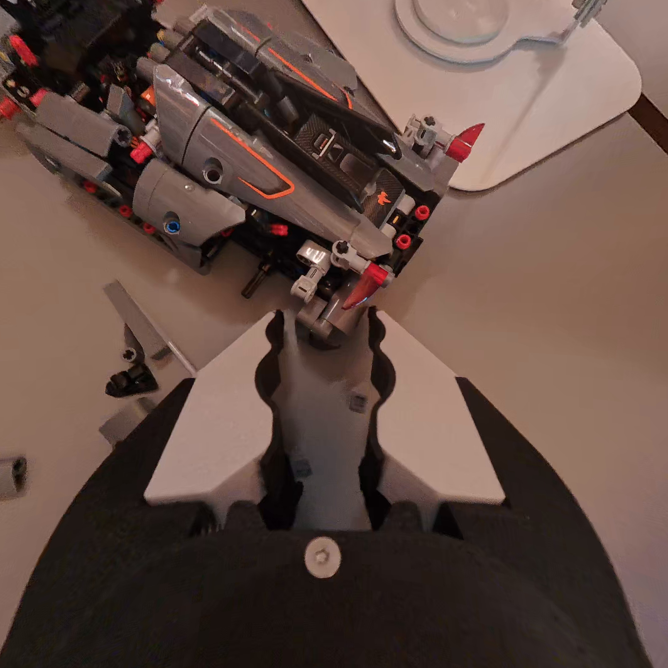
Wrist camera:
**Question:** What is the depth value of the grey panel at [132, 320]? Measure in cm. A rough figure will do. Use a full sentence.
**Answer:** The z-distance from the camera to the grey panel at [132, 320] is 15 centimeters.

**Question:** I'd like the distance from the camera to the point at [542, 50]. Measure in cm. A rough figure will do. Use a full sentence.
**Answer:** The distance between the lens and the point at [542, 50] is 21 centimeters.

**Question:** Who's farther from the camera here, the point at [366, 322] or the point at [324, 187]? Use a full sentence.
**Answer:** In terms of distance to the camera, between the point at [366, 322] and the point at [324, 187] the larger belongs to the point at [366, 322].

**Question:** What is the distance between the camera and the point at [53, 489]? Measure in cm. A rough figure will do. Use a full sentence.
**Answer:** From the lens, the point at [53, 489] is about 14 centimeters away.

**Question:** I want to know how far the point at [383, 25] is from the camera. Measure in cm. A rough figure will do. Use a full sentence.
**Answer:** The distance from the camera to the point at [383, 25] is 21 centimeters.

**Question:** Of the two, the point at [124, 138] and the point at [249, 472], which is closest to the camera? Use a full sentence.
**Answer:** In the comparison between the point at [124, 138] and the point at [249, 472], the closer to the camera is the point at [249, 472].

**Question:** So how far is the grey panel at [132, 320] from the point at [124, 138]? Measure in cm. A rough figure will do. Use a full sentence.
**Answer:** The grey panel at [132, 320] and the point at [124, 138] are 8 centimeters apart.

